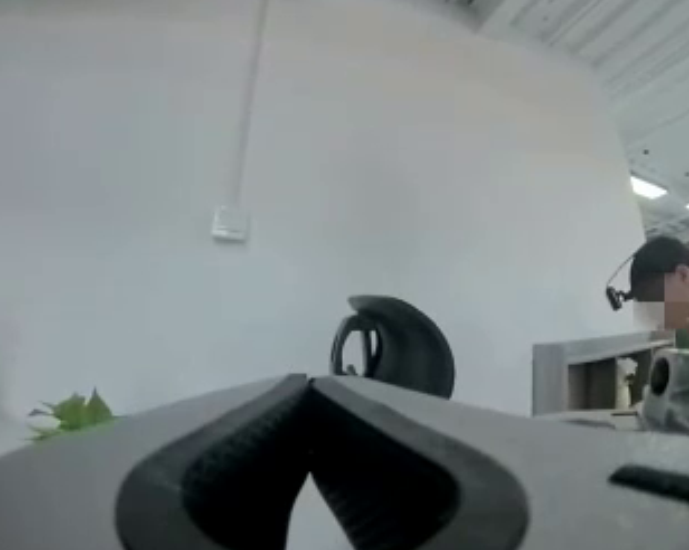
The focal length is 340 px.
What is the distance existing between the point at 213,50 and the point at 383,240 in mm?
900

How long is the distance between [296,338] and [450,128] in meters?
0.998

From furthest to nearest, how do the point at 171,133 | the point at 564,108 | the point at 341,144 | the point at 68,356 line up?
1. the point at 564,108
2. the point at 341,144
3. the point at 171,133
4. the point at 68,356

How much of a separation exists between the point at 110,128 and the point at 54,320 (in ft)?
1.929

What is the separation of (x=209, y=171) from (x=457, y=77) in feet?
3.847

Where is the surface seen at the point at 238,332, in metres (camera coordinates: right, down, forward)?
(-0.277, 0.156, 0.868)

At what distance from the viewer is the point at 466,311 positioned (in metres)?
1.120

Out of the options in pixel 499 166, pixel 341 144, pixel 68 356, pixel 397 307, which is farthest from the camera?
pixel 499 166

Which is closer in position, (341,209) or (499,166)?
(341,209)

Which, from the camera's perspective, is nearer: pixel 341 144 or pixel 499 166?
pixel 341 144

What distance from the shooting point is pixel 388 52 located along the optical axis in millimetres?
1222

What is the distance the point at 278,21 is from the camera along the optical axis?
107.3cm

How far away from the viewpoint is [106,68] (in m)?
0.825

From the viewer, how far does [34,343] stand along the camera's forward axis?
0.681 metres

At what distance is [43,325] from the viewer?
695 mm

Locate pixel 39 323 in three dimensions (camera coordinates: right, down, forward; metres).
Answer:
(-0.788, 0.159, 0.691)

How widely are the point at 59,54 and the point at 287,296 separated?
1164 mm

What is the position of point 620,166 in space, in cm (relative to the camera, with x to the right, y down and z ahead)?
(171.3, -59.2, 170.8)

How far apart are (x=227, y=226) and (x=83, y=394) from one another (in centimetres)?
58.5

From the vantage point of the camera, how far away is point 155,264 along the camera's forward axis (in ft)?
2.684

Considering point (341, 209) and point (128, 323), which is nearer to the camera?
point (128, 323)

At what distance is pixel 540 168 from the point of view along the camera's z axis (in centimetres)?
139.5

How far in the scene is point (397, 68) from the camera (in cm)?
121.7
